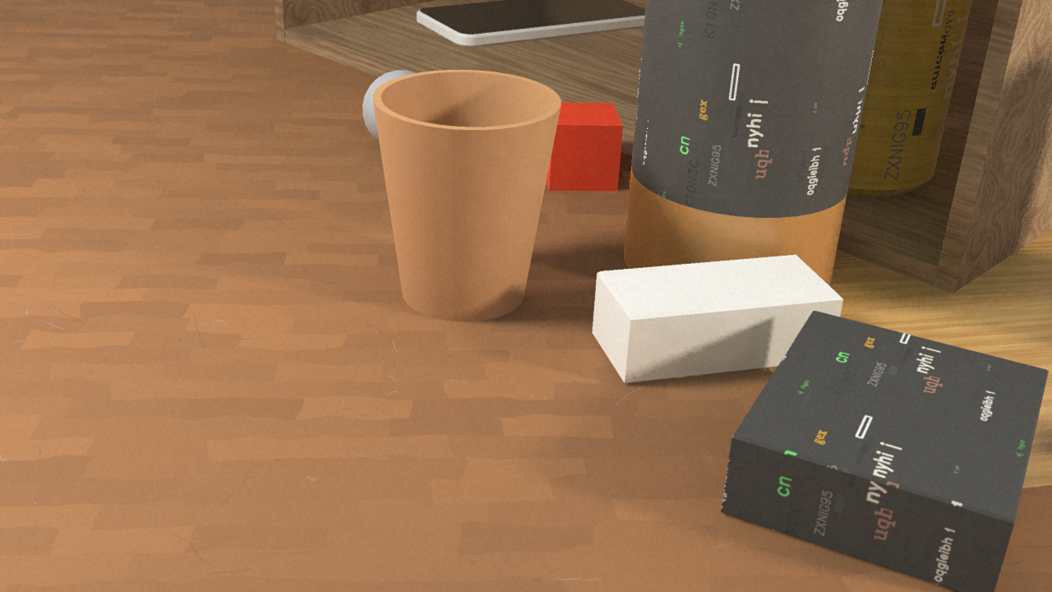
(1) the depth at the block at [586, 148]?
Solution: ~55.5 centimetres
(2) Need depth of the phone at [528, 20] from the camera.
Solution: ~77.6 centimetres
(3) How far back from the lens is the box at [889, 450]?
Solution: ~33.2 centimetres
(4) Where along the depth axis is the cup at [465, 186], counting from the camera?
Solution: ~41.2 centimetres
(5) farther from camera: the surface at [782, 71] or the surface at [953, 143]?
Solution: the surface at [953, 143]
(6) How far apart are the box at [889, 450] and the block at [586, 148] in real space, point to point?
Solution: ~26.1 centimetres
